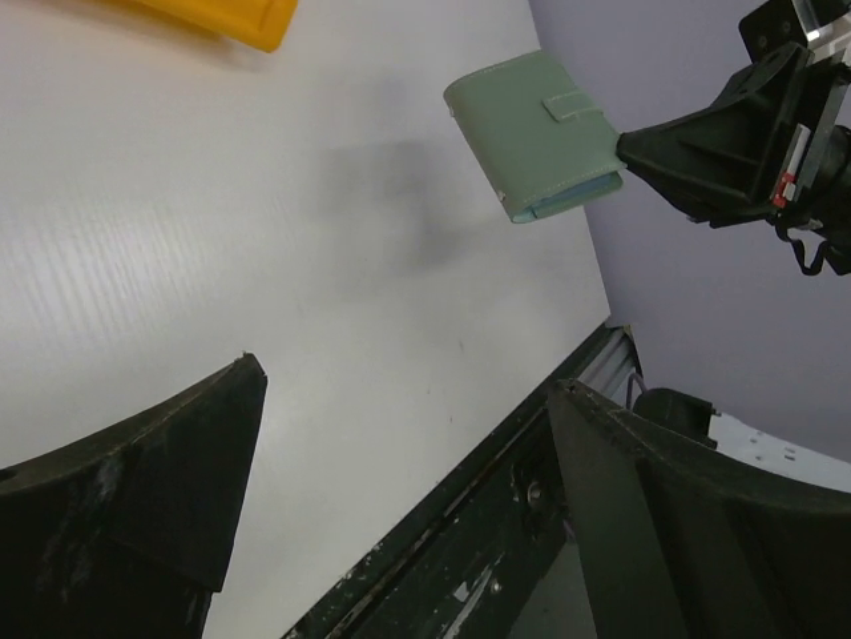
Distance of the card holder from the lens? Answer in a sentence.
The range from the camera to the card holder is 12.2 inches.
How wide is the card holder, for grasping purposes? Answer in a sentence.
The physical width of the card holder comes out to 3.1 inches.
